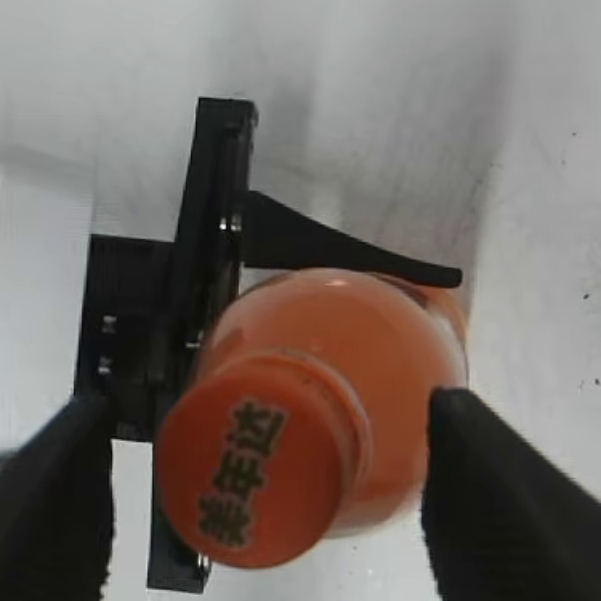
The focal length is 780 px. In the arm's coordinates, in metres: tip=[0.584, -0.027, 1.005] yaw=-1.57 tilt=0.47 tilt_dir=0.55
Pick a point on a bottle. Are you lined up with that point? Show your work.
Bottle: pixel (294, 439)
Going straight down, the gripper lands at: (270, 454)
Gap right in the image: about 0.005 m
Gap up in the image: about 0.004 m
Image right, in the arm's axes = (cos(yaw), sin(yaw)) = (cos(-1.57), sin(-1.57)) = (0.001, -1.000)
Image up, in the arm's axes = (-sin(yaw), cos(yaw)) = (1.000, 0.001)
Move = gap right * image right + gap up * image up = 0.005 * (0.001, -1.000) + 0.004 * (1.000, 0.001) = (0.004, -0.005) m
Goal = tip + move = (0.584, -0.027) + (0.004, -0.005) = (0.588, -0.032) m
Length of the move = sqrt(0.004^2 + (-0.005)^2) = 0.006 m
Lined up (within 0.02 m)? 0.006 < 0.02, so yes
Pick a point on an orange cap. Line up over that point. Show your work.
Orange cap: pixel (262, 443)
Going straight down, the gripper lands at: (270, 454)
Gap right in the image: about 0.000 m
Gap up in the image: about 0.004 m
Image right, in the arm's axes = (cos(yaw), sin(yaw)) = (cos(-1.57), sin(-1.57)) = (0.001, -1.000)
Image up, in the arm's axes = (-sin(yaw), cos(yaw)) = (1.000, 0.001)
Move = gap right * image right + gap up * image up = 0.000 * (0.001, -1.000) + 0.004 * (1.000, 0.001) = (0.004, 0.000) m
Goal = tip + move = (0.584, -0.027) + (0.004, 0.000) = (0.588, -0.027) m
Length of the move = sqrt(0.004^2 + 0.000^2) = 0.004 m
Lined up before moving (within 0.02 m)? 0.004 < 0.02, so yes
